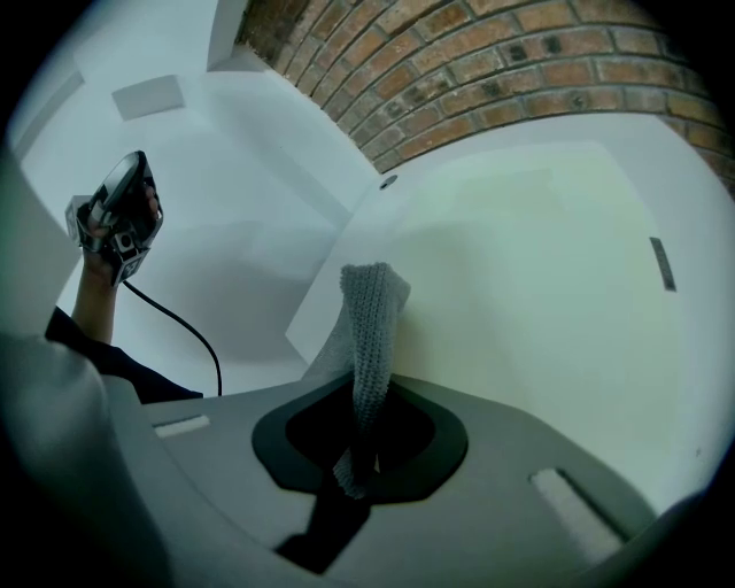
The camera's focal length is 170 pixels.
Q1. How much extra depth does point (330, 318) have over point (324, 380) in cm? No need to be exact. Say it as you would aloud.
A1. Twenty-four centimetres.

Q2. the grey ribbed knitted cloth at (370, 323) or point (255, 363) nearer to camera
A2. The grey ribbed knitted cloth at (370, 323).

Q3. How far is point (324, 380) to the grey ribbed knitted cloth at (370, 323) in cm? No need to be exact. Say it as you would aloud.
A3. Four centimetres.

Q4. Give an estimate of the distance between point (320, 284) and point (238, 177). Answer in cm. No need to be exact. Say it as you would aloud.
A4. Thirty-six centimetres.

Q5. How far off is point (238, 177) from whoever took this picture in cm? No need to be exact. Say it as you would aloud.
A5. Thirty-three centimetres.

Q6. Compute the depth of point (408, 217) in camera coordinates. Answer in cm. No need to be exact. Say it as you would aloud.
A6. Thirty-two centimetres.

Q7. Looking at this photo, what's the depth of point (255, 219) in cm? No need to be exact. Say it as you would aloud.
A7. Thirty-eight centimetres.

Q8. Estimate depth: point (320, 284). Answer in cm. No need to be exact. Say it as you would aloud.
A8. Forty-two centimetres.

